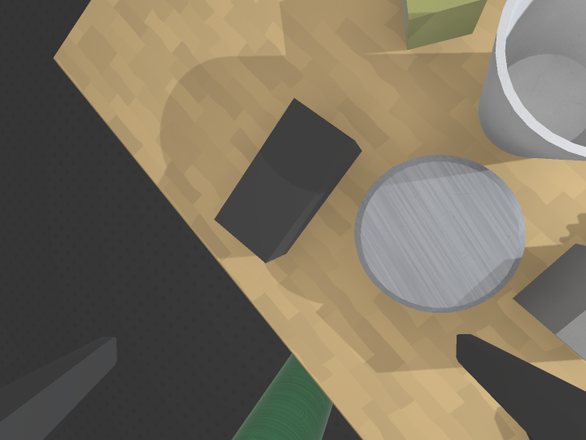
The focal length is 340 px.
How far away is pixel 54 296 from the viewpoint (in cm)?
132.3

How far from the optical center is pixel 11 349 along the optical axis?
1.409 meters

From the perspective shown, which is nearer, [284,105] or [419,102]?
[419,102]

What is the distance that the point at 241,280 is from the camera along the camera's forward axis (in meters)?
0.251

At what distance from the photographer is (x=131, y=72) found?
0.888 ft

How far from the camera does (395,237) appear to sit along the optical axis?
0.602 ft

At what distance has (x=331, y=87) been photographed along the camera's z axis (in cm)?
22.4

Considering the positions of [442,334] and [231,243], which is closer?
[442,334]

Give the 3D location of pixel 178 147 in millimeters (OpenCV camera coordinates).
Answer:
(-88, -56, 261)

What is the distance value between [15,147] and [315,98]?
159.5cm

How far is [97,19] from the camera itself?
27.8 centimetres

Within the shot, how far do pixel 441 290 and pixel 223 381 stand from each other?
1.107 metres

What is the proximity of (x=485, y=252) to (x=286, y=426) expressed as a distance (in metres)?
0.294

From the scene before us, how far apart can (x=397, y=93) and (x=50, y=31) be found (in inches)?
61.25

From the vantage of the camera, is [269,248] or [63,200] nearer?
[269,248]

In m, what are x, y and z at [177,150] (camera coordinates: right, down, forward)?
(-0.089, -0.054, 0.262)

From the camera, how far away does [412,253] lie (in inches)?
7.14
